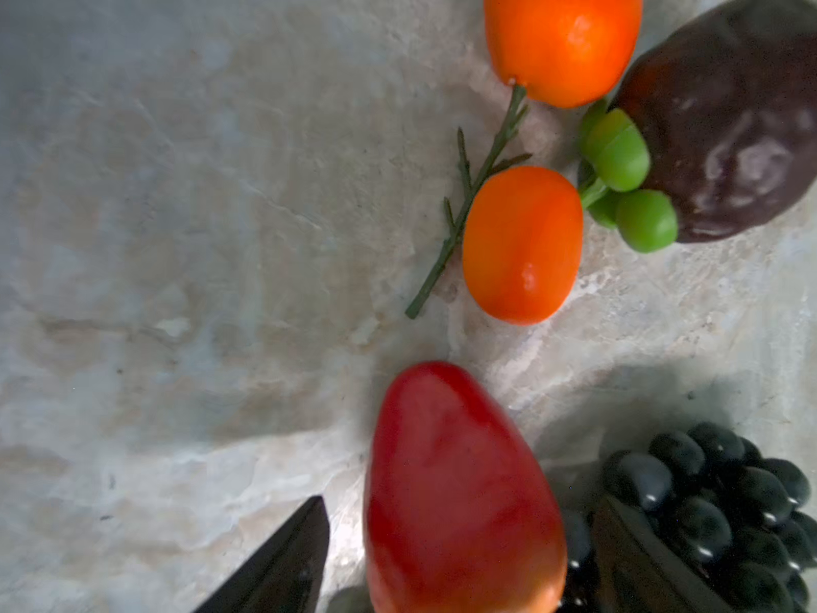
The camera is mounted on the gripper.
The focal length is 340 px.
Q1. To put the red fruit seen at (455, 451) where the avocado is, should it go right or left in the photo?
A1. right

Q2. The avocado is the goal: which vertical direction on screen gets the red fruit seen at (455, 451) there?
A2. up

